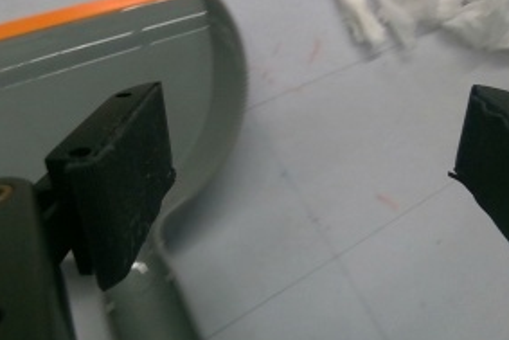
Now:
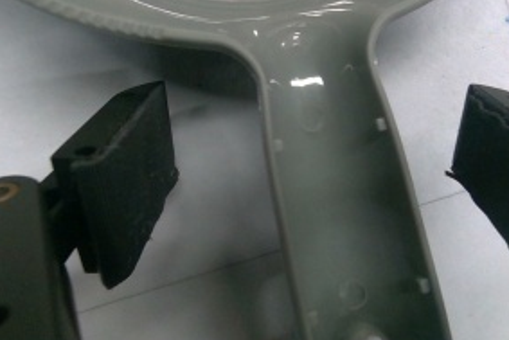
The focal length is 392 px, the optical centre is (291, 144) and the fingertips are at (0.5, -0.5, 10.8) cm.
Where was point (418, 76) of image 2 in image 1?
[228, 226]
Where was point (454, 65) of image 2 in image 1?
[252, 213]
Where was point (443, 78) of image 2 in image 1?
[246, 223]
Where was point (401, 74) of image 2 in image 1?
[216, 228]
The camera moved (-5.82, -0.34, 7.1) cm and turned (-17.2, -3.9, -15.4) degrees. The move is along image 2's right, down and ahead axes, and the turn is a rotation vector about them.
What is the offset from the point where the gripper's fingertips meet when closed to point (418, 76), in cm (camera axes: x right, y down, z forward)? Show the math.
Same point in image 1: (228, 226)
Lens distortion: small
Corrected for the turn = (228, 226) rotated by (17.2, 3.9, 15.4) degrees = (252, 92)
Parallax in x = 252 - 418 = -166 px
Pixels from centre = 252 - 291 = -39 px
Depth = (focal length * move right - pixels from centre * move ahead) / parallax = (392 * (-5.82) - (-39) * 7.1) / (-166) = (-2281.44 - (-276.9)) / (-166) = -2004.54 / (-166) = 12.1 cm
Right of the camera = (x - centre x) * depth / focal length = (418 - 291) * 12.1 / 392 = 3.9 cm
Down from the camera = (y - centre y) * depth / focal length = (76 - 144) * 12.1 / 392 = -2.1 cm
Offset = (right, down, depth) - fingertips = (3.9, -2.1, 12.1) - (0.5, -0.5, 10.8) = (3.4, -1.6, 1.3) cm
If I closed now, would that point be between the fingertips? no
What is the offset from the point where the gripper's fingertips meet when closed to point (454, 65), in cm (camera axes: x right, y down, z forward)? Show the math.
Same point in image 1: (252, 213)
Lens distortion: small
Corrected for the turn = (252, 213) rotated by (17.2, 3.9, 15.4) degrees = (278, 87)
Parallax in x = 278 - 454 = -176 px
Pixels from centre = 278 - 291 = -13 px
Depth = (focal length * move right - pixels from centre * move ahead) / parallax = (392 * (-5.82) - (-13) * 7.1) / (-176) = (-2281.44 - (-92.3)) / (-176) = -2189.14 / (-176) = 12.4 cm
Right of the camera = (x - centre x) * depth / focal length = (454 - 291) * 12.4 / 392 = 5.2 cm
Down from the camera = (y - centre y) * depth / focal length = (65 - 144) * 12.4 / 392 = -2.5 cm
Offset = (right, down, depth) - fingertips = (5.2, -2.5, 12.4) - (0.5, -0.5, 10.8) = (4.7, -2.0, 1.6) cm
If I closed now, would that point be between the fingertips? no
